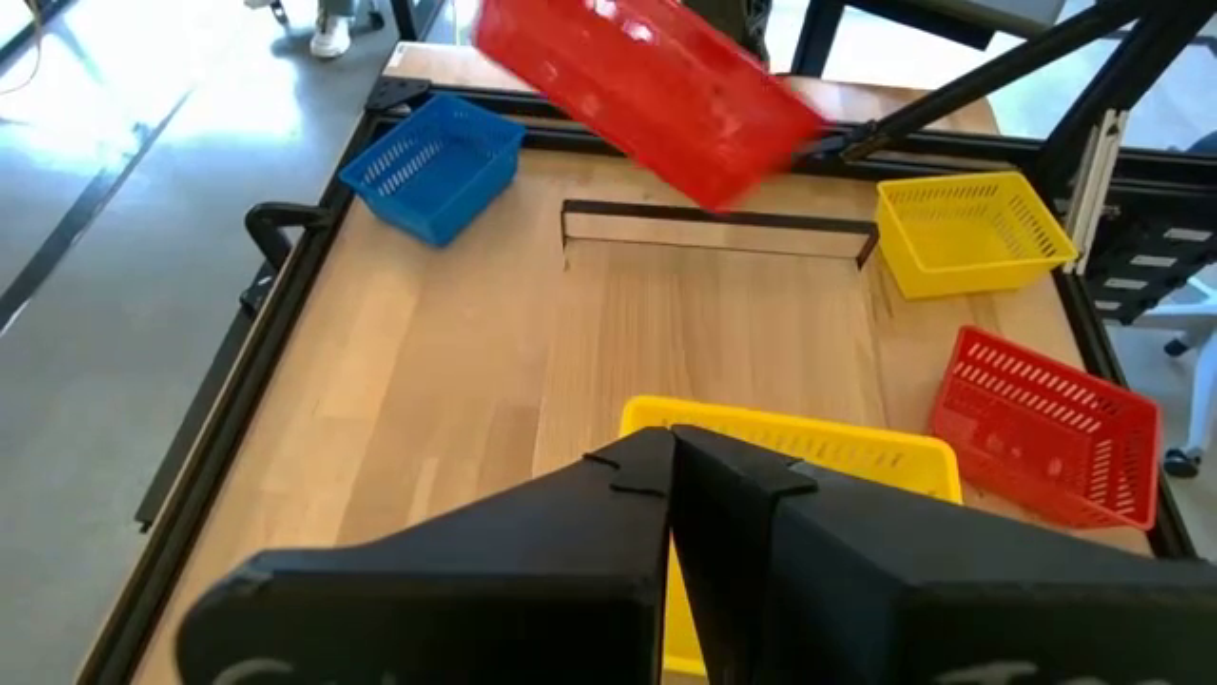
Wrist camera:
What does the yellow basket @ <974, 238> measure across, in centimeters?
approximately 17.2 cm
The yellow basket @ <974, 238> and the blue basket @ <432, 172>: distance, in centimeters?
approximately 59.6 cm
